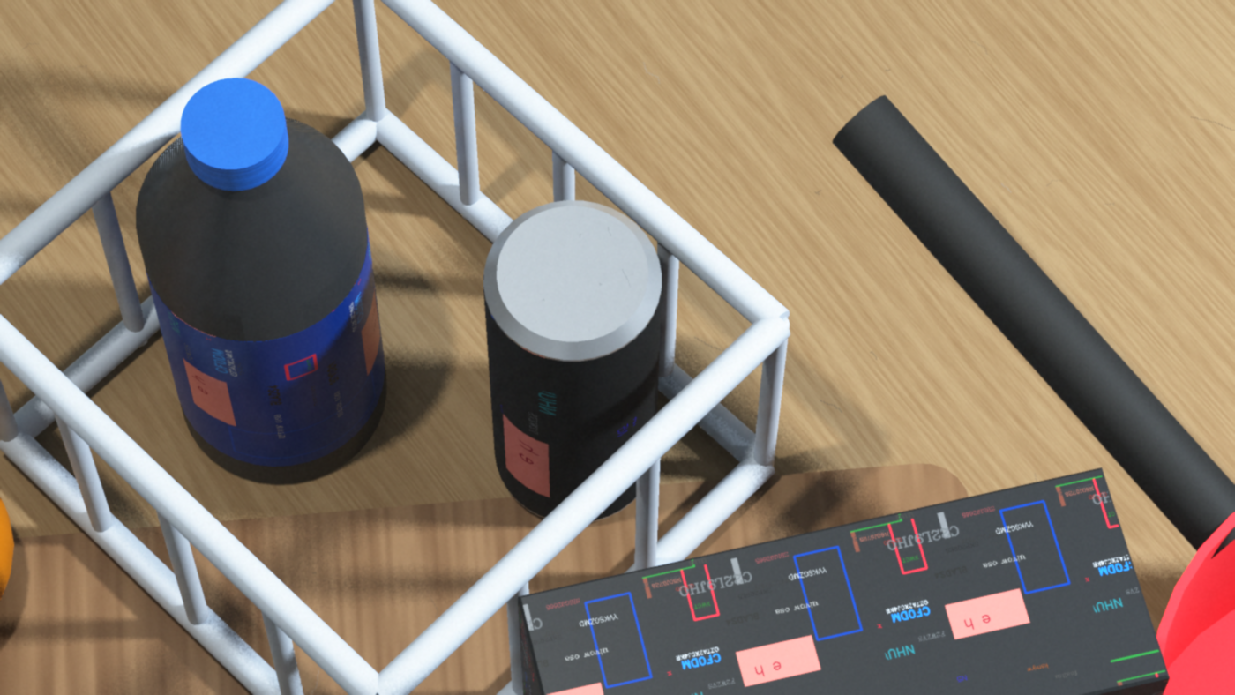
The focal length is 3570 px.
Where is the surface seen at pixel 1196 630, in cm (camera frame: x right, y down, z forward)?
(18.5, 9.0, 113.8)

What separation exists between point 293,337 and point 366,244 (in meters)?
0.037

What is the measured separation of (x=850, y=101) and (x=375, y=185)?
167mm

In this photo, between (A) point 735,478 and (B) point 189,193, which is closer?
(B) point 189,193

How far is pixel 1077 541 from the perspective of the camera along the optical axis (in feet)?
3.054

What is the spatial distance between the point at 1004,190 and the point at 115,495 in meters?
0.318

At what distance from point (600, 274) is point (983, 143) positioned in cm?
22.3

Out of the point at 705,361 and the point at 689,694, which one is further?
the point at 705,361

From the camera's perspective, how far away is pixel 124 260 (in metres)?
1.138

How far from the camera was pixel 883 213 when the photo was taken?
121.6 cm

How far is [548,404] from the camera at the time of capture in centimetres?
107.8

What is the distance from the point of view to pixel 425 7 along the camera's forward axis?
43.86 inches

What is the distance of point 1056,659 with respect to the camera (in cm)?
91.7

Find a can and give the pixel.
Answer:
(570, 347)

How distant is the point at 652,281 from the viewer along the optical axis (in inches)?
41.55

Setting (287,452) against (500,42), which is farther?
(500,42)

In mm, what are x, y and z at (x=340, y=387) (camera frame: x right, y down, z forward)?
(-87, 13, 1124)

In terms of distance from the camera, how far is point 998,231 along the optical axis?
108.6 centimetres
